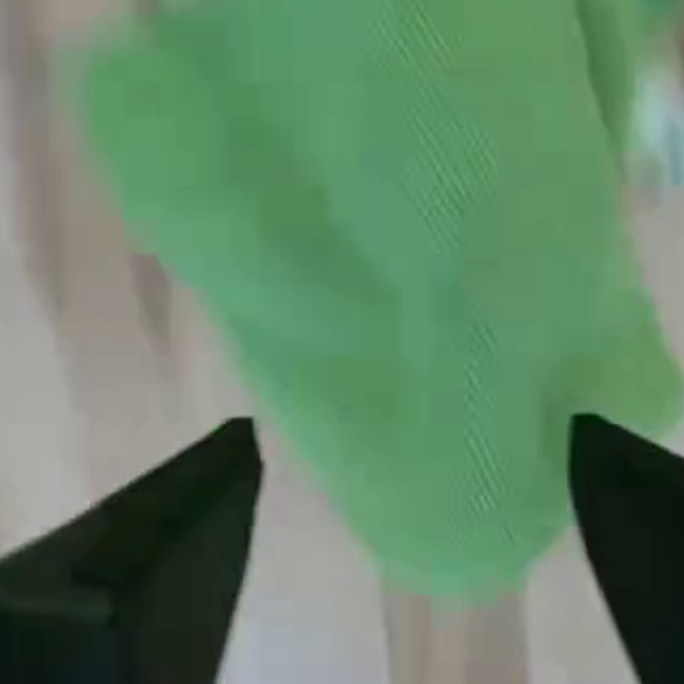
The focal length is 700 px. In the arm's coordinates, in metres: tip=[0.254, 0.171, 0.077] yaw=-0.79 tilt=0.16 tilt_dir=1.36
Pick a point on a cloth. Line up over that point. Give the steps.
Cloth: at (384, 267)
Going straight down, the gripper lands at: (429, 401)
Gap right in the image: about -0.009 m
Gap up in the image: about 0.025 m
Image right, in the arm's axes = (cos(yaw), sin(yaw)) = (cos(-0.79), sin(-0.79)) = (0.704, -0.710)
Image up, in the arm's axes = (-sin(yaw), cos(yaw)) = (0.710, 0.704)
Move = gap right * image right + gap up * image up = -0.009 * (0.704, -0.710) + 0.025 * (0.710, 0.704) = (0.011, 0.024) m
Goal = tip + move = (0.254, 0.171) + (0.011, 0.024) = (0.265, 0.195) m
Length of the move = sqrt(0.011^2 + 0.024^2) = 0.026 m
Lined up before moving (within 0.02 m)? 0.026 >= 0.02, so no
